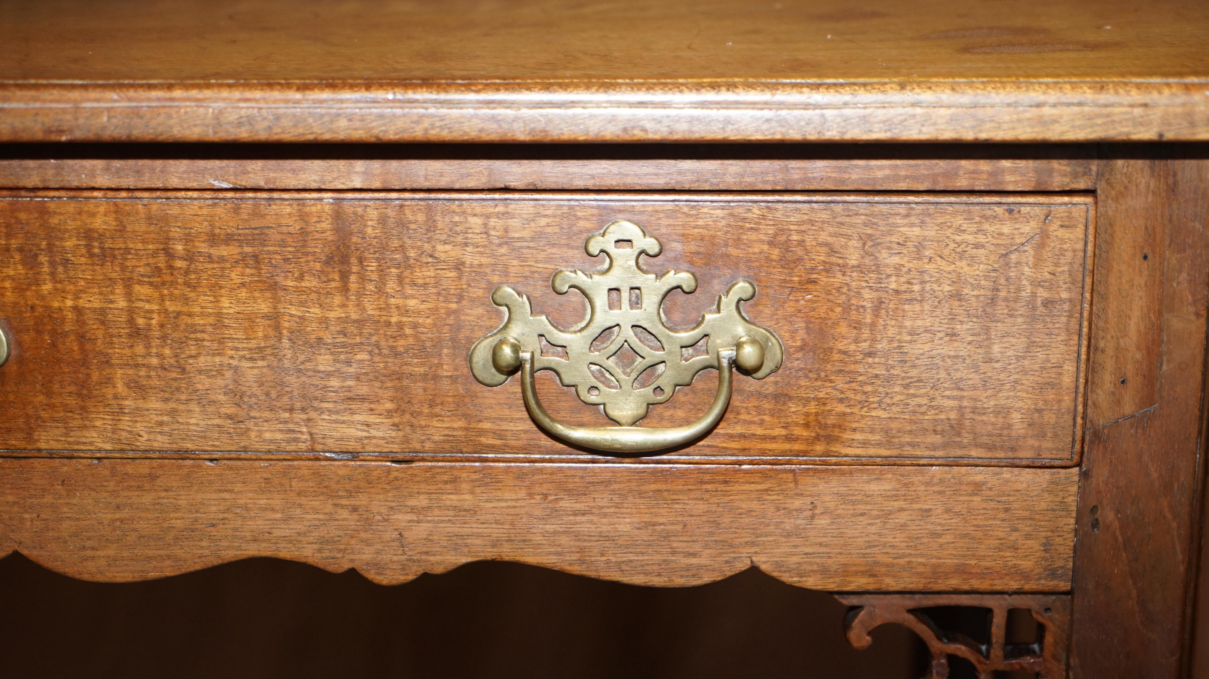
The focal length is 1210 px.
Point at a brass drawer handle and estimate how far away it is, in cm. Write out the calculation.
Location: (625, 348)
Edge pixels: (471, 350), (782, 348)
Size in the image = sqrt((782 - 471)**2 + (350 - 348)**2) = 311 px
Actual size ~ 9.9 cm
Distance from the camera = focal length * actual size / size in the image = 1210 * 9.9 / 311 = 38.5 cm
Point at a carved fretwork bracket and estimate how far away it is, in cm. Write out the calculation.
Location: (964, 643)
Edge pixels: (848, 614), (1065, 640)
Size in the image = sqrt((1065 - 848)**2 + (640 - 614)**2) = 219 px
Actual size ~ 7.6 cm
Distance from the camera = focal length * actual size / size in the image = 1210 * 7.6 / 219 = 42.0 cm
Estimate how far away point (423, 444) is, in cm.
39.8
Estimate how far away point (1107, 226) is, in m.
0.372
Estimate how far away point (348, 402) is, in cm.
39.3
